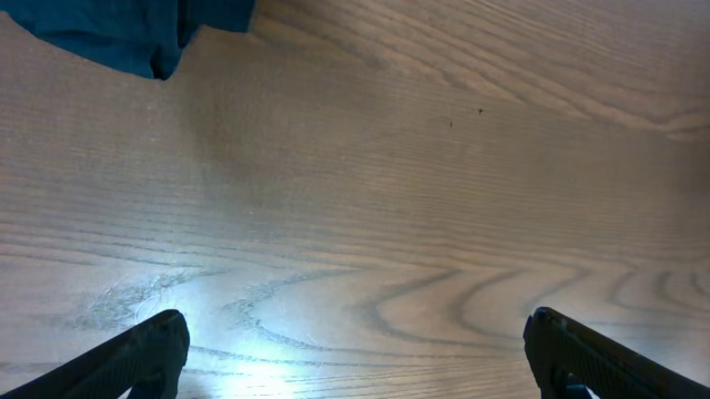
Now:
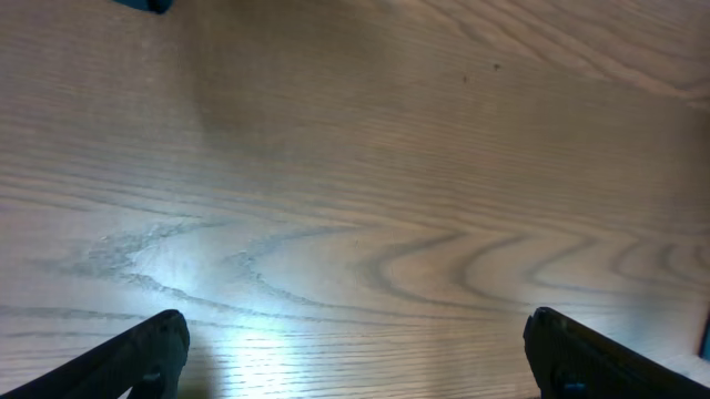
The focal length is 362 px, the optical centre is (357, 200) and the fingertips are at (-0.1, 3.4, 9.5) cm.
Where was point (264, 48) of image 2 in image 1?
[262, 105]
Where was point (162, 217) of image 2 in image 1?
[164, 268]
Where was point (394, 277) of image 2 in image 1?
[392, 318]
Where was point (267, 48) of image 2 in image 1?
[265, 105]
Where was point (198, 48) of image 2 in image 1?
[199, 108]
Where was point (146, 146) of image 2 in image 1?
[150, 201]
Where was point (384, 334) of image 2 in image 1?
[384, 375]
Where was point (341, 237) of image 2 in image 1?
[338, 280]
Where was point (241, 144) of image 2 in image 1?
[240, 195]
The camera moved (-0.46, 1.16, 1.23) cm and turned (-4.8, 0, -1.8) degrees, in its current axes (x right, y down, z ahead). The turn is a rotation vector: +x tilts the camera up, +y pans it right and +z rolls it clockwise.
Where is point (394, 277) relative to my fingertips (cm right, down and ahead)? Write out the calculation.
Same point in image 1: (392, 318)
Lens distortion: small
Without the rotation = (392, 318) rotated by (4.8, 0, 1.8) degrees = (388, 286)
Disparity in y = 286 - 277 = 9 px, too small to triangulate
Depth: about 33.7 cm
Right of the camera = (x - centre x) * depth / focal length = (394 - 357) * 33.7 / 362 = 3.4 cm
Down from the camera = (y - centre y) * depth / focal length = (277 - 200) * 33.7 / 362 = 7.2 cm
From the fingertips = (right, down, depth) - fingertips = (3.4, 7.2, 33.7) - (-0.1, 3.4, 9.5) = (3.5, 3.8, 24.2) cm
If I closed now, would that point be between the fingertips? no
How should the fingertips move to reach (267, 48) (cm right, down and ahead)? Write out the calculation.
Same point in image 1: (265, 105)
Lens distortion: small
Without the rotation = (265, 105) rotated by (4.8, 0, 1.8) degrees = (266, 69)
Disparity in y = 69 - 48 = 21 px
Pixels from centre = 69 - 200 = -131 px
Depth = (focal length * move down - pixels from centre * move ahead) / disparity = (362 * 1.16 - (-131) * 1.23) / 21 = (419.92 - (-161.13)) / 21 = 581.05 / 21 = 27.7 cm
Right of the camera = (x - centre x) * depth / focal length = (267 - 357) * 27.7 / 362 = -6.9 cm
Down from the camera = (y - centre y) * depth / focal length = (48 - 200) * 27.7 / 362 = -11.6 cm
From the fingertips = (right, down, depth) - fingertips = (-6.9, -11.6, 27.7) - (-0.1, 3.4, 9.5) = (-6.8, -15.0, 18.2) cm
If I closed now, would that point be between the fingertips? no
